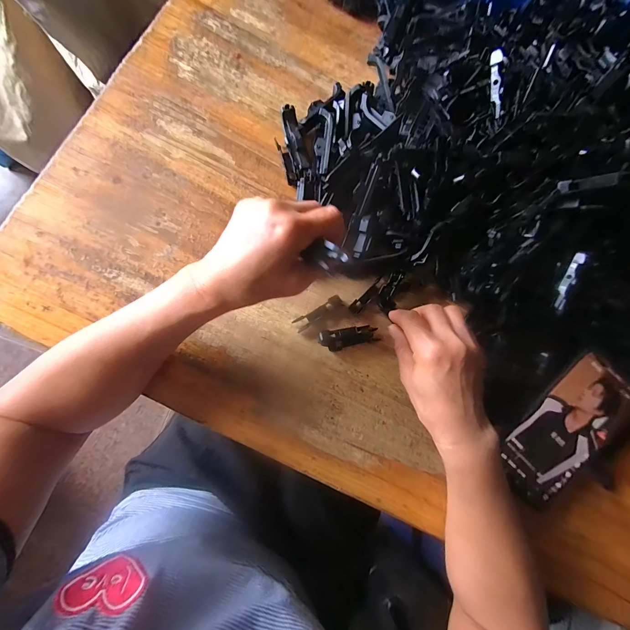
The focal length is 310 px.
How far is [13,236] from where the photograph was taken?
306 millimetres

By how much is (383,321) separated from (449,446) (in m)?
0.130

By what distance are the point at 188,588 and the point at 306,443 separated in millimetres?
135

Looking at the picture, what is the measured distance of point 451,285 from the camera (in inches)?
13.08

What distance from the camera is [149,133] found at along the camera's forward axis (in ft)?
1.085

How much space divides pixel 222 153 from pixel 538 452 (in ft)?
1.477

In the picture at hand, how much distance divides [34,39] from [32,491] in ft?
2.647

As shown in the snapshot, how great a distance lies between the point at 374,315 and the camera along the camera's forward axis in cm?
33.2

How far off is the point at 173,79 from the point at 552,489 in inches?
22.81

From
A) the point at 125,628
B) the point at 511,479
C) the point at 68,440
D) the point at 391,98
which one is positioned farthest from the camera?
the point at 391,98

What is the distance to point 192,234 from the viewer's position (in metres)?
0.323

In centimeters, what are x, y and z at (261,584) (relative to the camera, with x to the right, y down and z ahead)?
(-4.2, 21.3, 24.8)

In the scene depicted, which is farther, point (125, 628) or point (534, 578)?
point (534, 578)

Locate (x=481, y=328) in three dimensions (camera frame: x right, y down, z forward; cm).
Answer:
(17.7, 1.5, 33.3)

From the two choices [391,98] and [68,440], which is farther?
[391,98]

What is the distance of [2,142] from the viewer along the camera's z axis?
2.559 ft

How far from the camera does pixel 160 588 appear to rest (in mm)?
206

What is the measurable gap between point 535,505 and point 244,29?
0.599m

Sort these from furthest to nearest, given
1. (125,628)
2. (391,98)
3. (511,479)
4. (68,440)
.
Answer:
(391,98) > (511,479) > (68,440) > (125,628)

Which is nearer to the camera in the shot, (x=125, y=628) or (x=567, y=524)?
(x=125, y=628)

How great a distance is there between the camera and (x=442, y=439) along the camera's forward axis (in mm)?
261

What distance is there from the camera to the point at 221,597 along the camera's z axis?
0.221 m

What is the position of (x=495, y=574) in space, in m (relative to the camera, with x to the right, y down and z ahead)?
(0.147, 0.212, 0.257)
